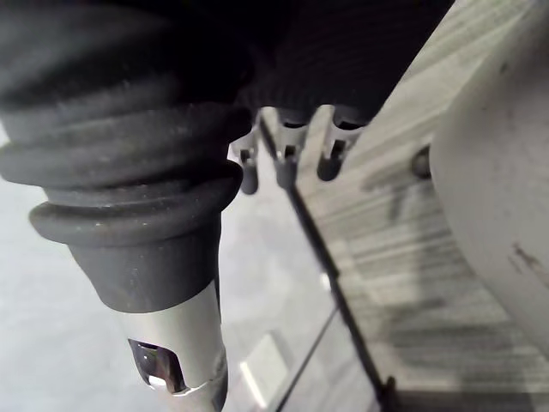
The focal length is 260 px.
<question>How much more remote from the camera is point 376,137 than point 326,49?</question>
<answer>17.9 in</answer>
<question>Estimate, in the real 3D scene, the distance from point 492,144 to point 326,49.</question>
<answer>3.9 in</answer>
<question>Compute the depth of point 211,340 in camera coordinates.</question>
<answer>3.0 in</answer>
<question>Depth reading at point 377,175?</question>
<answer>21.3 in</answer>
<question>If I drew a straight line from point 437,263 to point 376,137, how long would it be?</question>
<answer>11.3 in</answer>
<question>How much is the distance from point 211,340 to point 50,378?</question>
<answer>10.3 in</answer>
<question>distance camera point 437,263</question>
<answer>20.7 in</answer>
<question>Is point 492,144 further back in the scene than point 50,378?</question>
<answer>No</answer>
